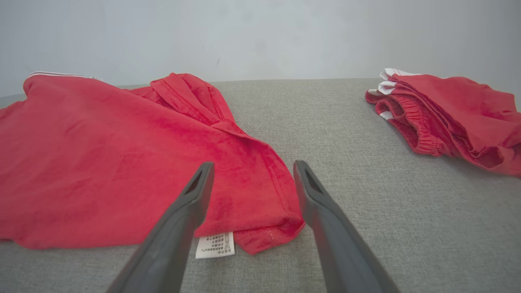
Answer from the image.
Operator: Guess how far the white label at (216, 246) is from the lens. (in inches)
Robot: Approximately 5.6in.
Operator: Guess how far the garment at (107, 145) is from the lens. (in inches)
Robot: Approximately 7.6in.
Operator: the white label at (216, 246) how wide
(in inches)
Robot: Approximately 0.6in.
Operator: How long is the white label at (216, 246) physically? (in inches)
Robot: Approximately 1.0in.
